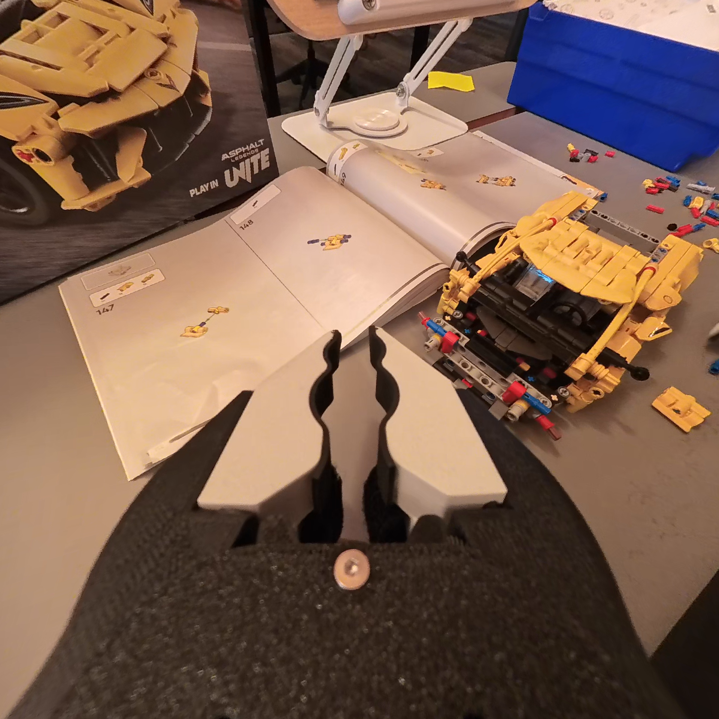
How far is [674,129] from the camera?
35.3cm

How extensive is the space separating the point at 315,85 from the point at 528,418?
2.610 meters

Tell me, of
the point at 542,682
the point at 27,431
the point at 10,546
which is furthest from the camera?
the point at 27,431

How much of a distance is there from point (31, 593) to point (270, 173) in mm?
369

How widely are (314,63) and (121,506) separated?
266.1 cm

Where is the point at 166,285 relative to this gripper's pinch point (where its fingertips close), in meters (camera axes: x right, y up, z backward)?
(-0.158, 0.046, -0.095)

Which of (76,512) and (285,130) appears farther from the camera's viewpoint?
(285,130)

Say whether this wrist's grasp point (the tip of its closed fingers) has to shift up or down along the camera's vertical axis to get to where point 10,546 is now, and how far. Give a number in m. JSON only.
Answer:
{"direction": "down", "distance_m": 0.110}

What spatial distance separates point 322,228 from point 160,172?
0.145m

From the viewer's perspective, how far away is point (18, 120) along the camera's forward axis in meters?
0.189

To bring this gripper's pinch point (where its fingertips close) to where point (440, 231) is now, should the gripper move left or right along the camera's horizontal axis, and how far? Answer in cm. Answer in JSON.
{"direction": "right", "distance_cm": 6.8}

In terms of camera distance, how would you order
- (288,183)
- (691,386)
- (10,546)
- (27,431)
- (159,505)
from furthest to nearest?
(288,183)
(691,386)
(27,431)
(10,546)
(159,505)

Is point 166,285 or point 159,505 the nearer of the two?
point 159,505

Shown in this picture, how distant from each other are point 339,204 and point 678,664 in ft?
1.131

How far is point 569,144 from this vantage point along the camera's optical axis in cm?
40.2

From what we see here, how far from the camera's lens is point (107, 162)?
0.753 ft

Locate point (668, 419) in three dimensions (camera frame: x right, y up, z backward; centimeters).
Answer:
(20.6, -4.0, -20.1)

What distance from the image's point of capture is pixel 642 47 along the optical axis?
338 millimetres

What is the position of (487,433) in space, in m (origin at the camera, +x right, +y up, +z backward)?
(0.034, -0.020, -0.080)

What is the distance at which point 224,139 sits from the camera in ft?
0.908

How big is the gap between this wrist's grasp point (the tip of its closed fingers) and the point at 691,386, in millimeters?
248

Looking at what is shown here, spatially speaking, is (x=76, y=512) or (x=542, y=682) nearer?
(x=542, y=682)

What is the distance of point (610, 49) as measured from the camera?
14.15 inches

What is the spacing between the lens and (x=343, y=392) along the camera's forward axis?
0.205 m

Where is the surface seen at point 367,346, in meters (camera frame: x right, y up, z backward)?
(0.006, 0.010, -0.226)

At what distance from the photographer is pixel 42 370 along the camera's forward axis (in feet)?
0.677

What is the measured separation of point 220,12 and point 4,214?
0.214 meters
